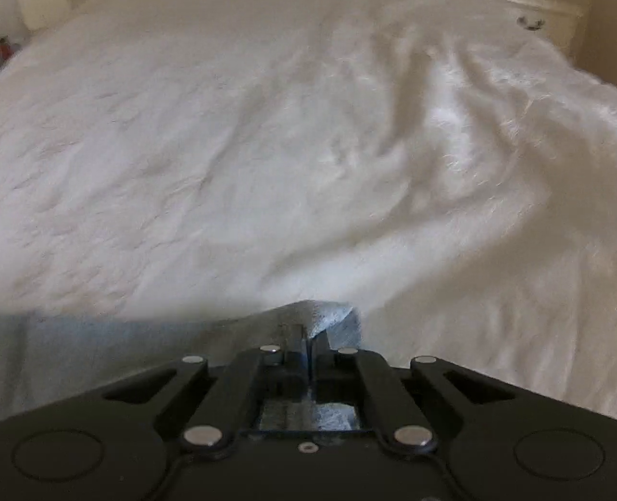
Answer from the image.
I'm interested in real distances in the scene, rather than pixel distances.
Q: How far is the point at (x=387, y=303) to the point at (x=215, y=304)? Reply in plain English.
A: The Euclidean distance from the point at (x=387, y=303) to the point at (x=215, y=304) measures 111 millimeters.
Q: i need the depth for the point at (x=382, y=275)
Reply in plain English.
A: The estimated depth of the point at (x=382, y=275) from the camera is 216 millimeters.
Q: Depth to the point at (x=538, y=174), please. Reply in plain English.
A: From where the picture was taken, the point at (x=538, y=174) is about 244 millimeters away.
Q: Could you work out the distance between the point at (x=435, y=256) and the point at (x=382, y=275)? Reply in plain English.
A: The 3D distance between the point at (x=435, y=256) and the point at (x=382, y=275) comes to 36 millimeters.
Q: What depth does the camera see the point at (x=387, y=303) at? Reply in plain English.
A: The photo places the point at (x=387, y=303) at a depth of 203 millimeters.
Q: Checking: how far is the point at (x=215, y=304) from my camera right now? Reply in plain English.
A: The point at (x=215, y=304) appears at a camera distance of 229 millimeters.
